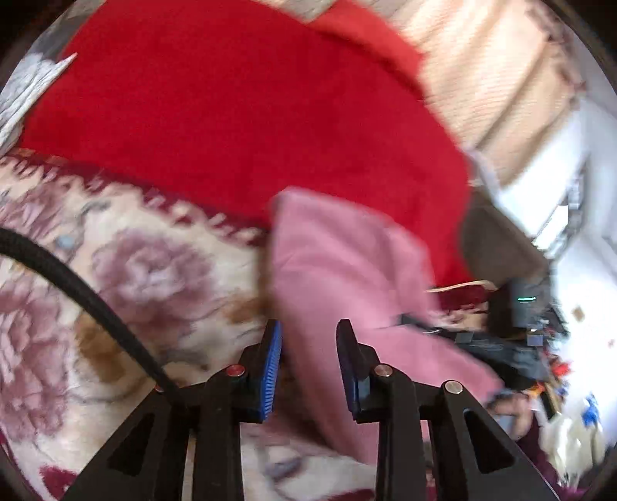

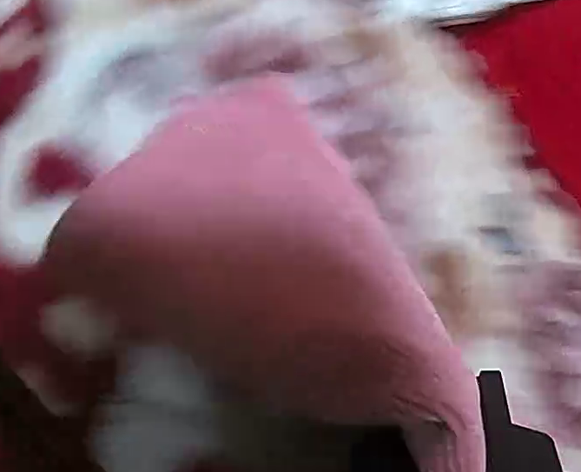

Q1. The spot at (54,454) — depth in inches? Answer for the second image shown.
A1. 4.1 inches

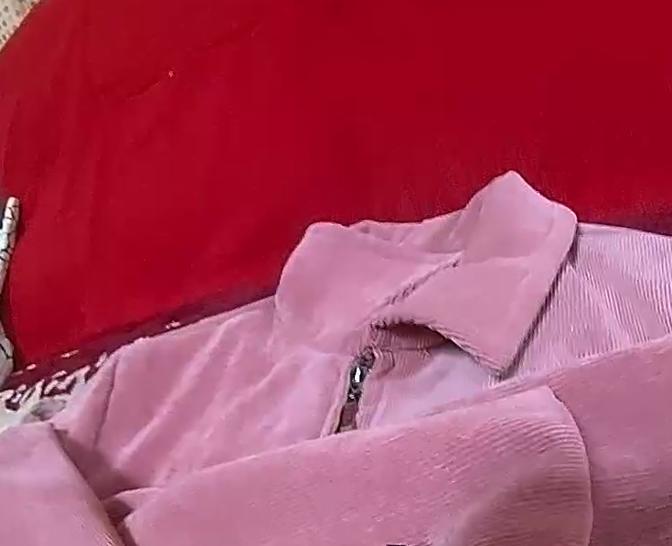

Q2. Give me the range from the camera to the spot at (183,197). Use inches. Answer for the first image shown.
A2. 11.7 inches

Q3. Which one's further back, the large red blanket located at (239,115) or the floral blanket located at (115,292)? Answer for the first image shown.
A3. the large red blanket

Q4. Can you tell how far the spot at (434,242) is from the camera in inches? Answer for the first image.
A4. 25.8 inches

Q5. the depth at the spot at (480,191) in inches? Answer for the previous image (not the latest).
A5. 11.6 inches

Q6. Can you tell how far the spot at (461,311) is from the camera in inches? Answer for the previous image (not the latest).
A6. 8.8 inches

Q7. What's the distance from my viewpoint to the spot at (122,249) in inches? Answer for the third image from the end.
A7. 6.9 inches

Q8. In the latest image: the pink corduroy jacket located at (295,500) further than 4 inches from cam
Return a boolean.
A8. true

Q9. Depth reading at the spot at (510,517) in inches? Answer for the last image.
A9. 3.9 inches

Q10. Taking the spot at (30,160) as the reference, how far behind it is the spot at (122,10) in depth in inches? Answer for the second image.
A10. 2.2 inches

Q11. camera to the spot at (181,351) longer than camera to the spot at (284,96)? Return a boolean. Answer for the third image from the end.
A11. false

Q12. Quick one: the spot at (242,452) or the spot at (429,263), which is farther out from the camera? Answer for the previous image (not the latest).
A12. the spot at (429,263)

